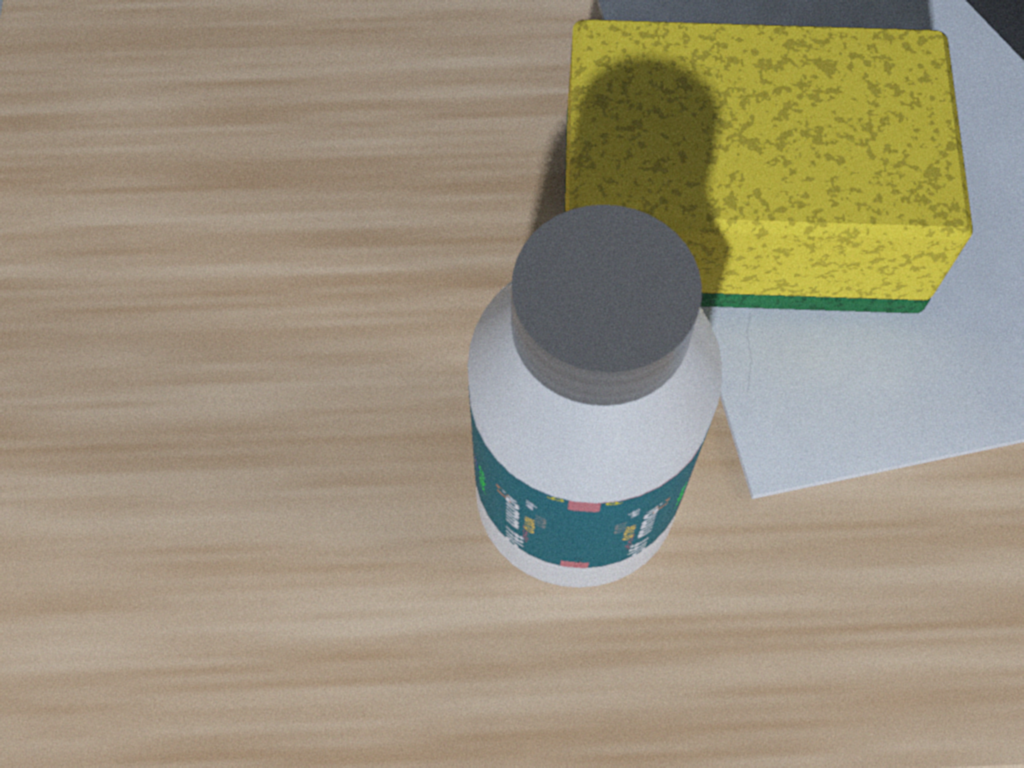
### Which one's nearer, the sponge near column 777, row 155 or the bottle near column 591, row 395?
The bottle.

### Which one is closer to the lens, point column 149, row 636 or point column 658, row 383, in this image?
Point column 658, row 383.

### What's the depth of point column 511, row 400 in this frame?
Around 0.216 m.

### the depth at point column 607, row 335?
Around 0.198 m.

